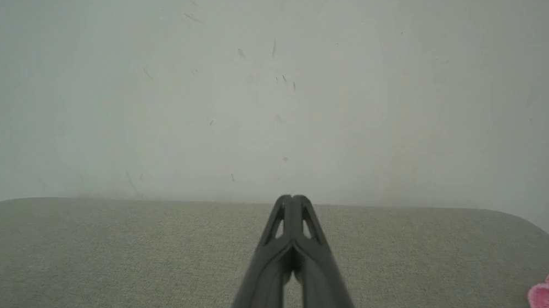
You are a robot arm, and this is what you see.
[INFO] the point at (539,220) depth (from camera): 20.0 in
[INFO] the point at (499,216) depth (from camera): 15.3 in
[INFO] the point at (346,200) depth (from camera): 21.7 in
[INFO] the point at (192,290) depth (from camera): 11.3 in
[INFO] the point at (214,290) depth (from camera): 11.4 in
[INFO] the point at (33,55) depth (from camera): 21.3 in
